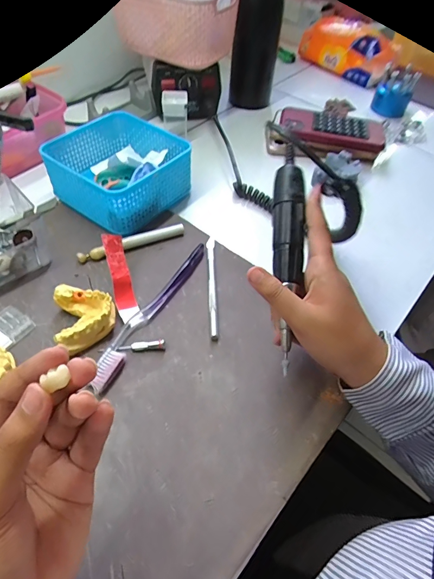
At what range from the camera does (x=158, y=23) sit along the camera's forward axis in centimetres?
49.8

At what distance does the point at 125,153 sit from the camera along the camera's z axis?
0.51 meters

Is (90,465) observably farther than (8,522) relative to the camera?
Yes

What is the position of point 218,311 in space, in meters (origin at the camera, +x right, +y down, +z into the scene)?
(0.002, 0.022, 0.373)

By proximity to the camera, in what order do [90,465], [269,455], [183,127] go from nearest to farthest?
[90,465] < [269,455] < [183,127]

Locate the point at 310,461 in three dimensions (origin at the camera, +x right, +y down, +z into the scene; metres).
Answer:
(0.072, 0.133, 0.292)

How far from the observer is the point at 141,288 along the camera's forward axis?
1.269ft

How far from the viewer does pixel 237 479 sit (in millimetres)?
281

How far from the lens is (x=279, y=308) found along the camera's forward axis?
11.34 inches

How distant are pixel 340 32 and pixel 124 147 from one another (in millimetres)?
488

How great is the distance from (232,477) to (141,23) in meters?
0.56

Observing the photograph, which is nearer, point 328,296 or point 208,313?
point 328,296

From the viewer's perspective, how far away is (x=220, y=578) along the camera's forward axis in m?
0.25

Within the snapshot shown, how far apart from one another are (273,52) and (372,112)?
0.630 feet

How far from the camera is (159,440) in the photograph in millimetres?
296

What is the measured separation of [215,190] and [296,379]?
29.5 cm

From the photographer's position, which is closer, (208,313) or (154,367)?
(154,367)

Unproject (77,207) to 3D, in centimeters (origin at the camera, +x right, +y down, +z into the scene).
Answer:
(-16.2, -9.5, 43.8)

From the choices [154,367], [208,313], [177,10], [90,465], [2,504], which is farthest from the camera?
[177,10]

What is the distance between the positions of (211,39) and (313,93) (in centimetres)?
32.3

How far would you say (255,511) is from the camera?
10.63 inches

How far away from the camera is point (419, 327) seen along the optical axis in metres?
0.89

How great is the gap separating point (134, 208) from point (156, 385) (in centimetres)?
19.4
